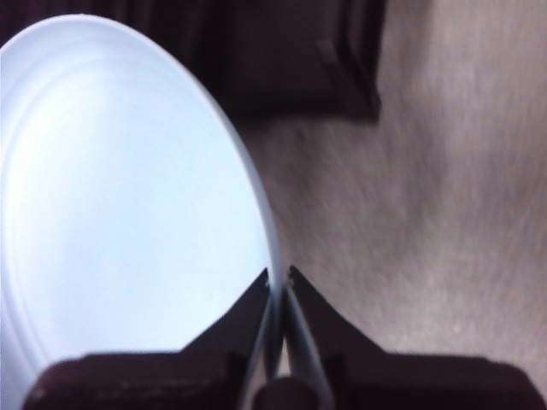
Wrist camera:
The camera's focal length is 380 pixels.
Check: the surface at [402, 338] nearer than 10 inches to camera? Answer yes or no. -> Yes
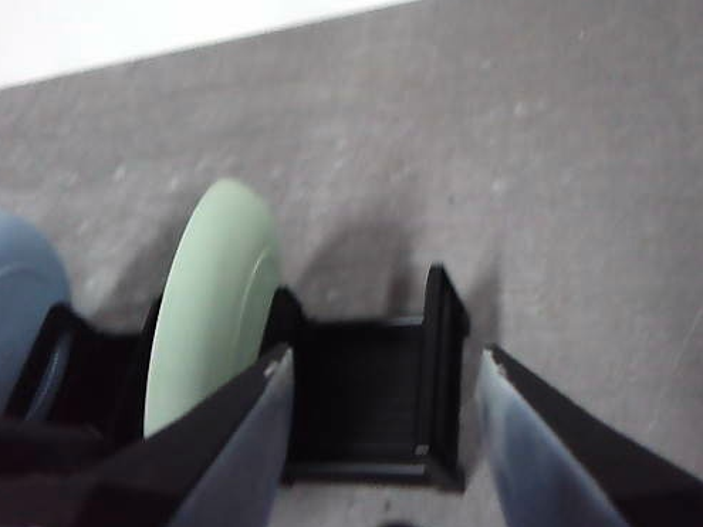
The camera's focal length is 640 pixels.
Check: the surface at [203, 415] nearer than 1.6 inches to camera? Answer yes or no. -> No
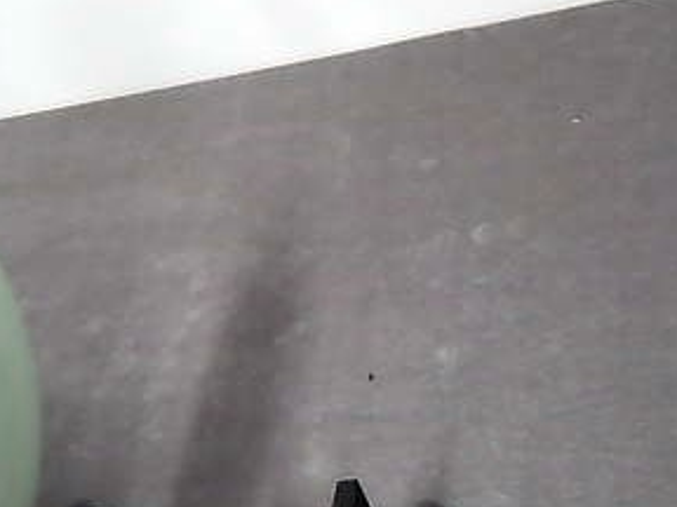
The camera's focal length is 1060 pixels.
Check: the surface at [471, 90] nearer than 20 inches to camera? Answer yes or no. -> No
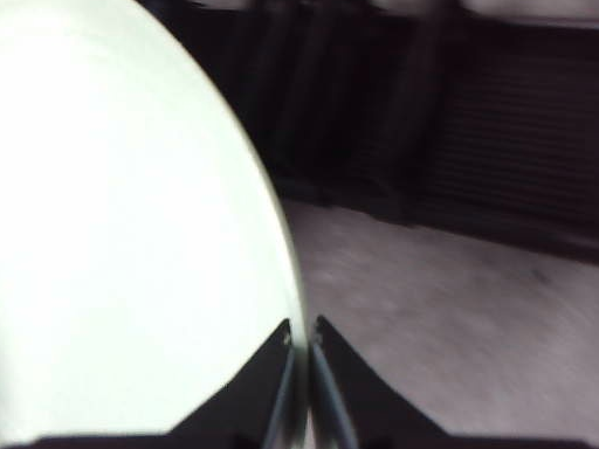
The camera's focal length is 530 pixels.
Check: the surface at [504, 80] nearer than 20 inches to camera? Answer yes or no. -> Yes
